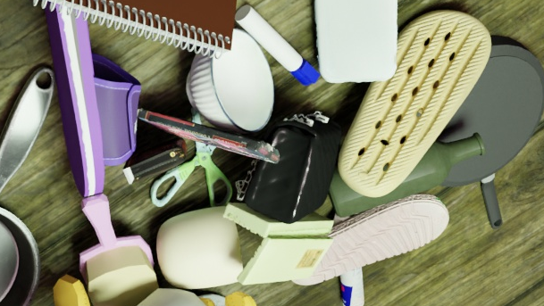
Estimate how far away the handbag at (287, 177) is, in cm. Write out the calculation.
Edges: (321, 112), (269, 219)
True size ≈ 14.4 cm
Size in the image = √((321 - 269)² + (219 - 112)²) = 119 px
Focal length ≈ 820 px
Distance from the camera = focal length × true size / size in the image = 820 × 14.4 / 119 = 99.2 cm
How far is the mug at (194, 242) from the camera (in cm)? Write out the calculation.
Edges: (155, 248), (240, 248)
True size ≈ 10.8 cm
Size in the image = 240 - 155 = 85 px
Distance from the camera = focal length × true size / size in the image = 820 × 10.8 / 85 = 104.2 cm
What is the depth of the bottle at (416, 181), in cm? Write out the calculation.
Edges: (330, 199), (483, 149)
True size ≈ 21.1 cm
Size in the image = √((483 - 330)² + (199 - 149)²) = 161 px
Distance from the camera = focal length × true size / size in the image = 820 × 21.1 / 161 = 107.5 cm
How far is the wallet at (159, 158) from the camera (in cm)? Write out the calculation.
Edges: (126, 180), (188, 146)
True size ≈ 7.9 cm
Size in the image = √((188 - 126)² + (180 - 146)²) = 71 px
Distance from the camera = focal length × true size / size in the image = 820 × 7.9 / 71 = 91.2 cm
